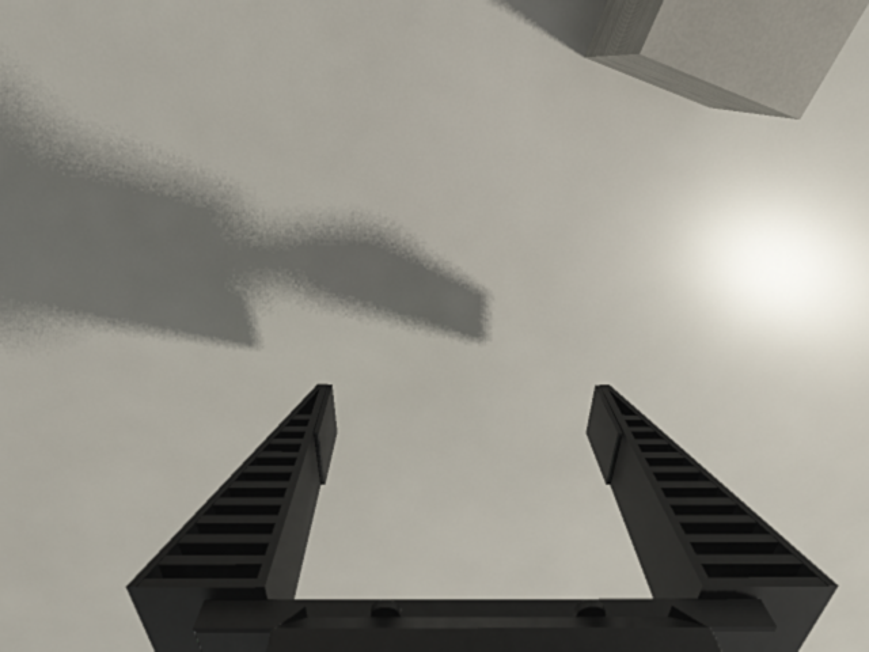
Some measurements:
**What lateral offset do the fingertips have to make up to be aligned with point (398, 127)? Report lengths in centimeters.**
Left by 1.8 centimeters

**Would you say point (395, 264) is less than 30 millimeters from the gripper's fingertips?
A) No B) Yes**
A) No

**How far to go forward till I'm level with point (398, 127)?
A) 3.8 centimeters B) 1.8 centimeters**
A) 3.8 centimeters

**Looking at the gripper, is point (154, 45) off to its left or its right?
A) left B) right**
A) left

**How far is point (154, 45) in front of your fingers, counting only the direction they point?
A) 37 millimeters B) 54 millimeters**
A) 37 millimeters

